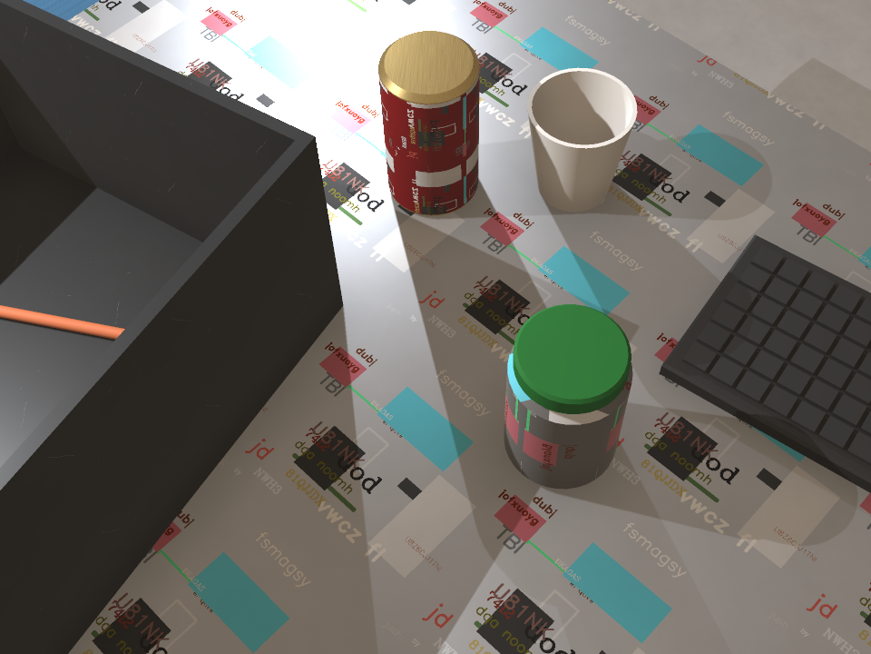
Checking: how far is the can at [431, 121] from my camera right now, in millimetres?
737 millimeters
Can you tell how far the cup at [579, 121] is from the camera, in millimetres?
820 millimeters
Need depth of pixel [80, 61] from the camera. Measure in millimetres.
709 millimeters
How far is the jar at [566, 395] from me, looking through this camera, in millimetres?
615 millimeters
